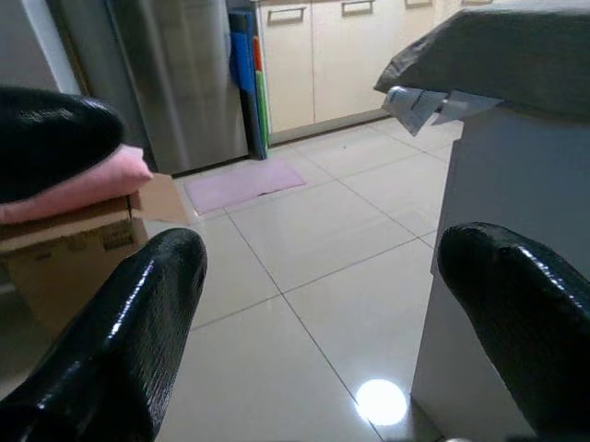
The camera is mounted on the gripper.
**Question:** Does the camera see the spot at pixel (26, 260) from a shorter distance than the spot at pixel (159, 341)?
**Answer:** no

**Question:** What's the z-distance of the spot at pixel (575, 293) from the camera in cm?
**Answer:** about 6 cm

**Question:** What's the range from the camera to the spot at pixel (442, 215) in cm?
**Answer:** about 56 cm

